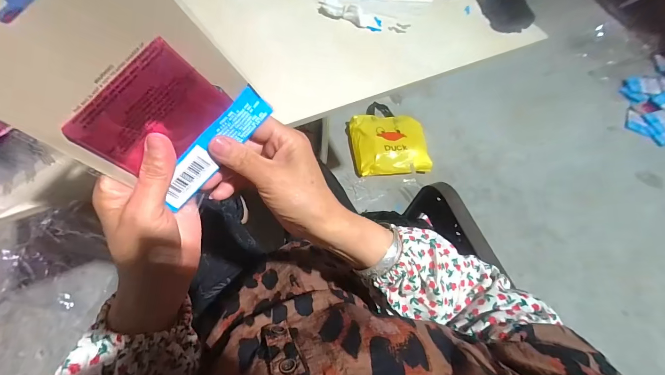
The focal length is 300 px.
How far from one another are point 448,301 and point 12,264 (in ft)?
4.828

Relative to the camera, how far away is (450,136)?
1483 mm

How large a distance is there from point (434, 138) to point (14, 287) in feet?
5.921

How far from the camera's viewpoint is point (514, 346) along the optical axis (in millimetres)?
229

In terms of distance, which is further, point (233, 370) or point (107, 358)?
point (233, 370)

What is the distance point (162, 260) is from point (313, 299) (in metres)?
0.165

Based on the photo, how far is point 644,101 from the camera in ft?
4.999

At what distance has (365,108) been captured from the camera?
1.439m

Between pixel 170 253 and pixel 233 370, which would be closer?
pixel 170 253

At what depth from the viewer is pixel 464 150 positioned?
1.441 meters

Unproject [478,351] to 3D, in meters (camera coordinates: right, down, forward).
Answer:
(0.116, 0.130, 0.241)

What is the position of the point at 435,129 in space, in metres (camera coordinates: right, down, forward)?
(0.518, -0.291, 1.523)

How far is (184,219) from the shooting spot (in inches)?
9.84

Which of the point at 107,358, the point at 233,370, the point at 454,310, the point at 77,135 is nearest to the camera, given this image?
the point at 77,135

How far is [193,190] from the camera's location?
242 millimetres

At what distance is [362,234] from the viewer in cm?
27.3

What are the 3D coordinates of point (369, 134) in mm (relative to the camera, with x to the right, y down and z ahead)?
(165, -236, 1332)

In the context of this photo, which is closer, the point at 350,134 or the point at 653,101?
the point at 350,134

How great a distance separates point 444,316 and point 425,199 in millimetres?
324

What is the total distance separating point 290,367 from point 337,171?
44.96 inches

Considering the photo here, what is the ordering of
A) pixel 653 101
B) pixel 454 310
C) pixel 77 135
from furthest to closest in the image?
1. pixel 653 101
2. pixel 454 310
3. pixel 77 135

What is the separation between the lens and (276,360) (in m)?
0.247
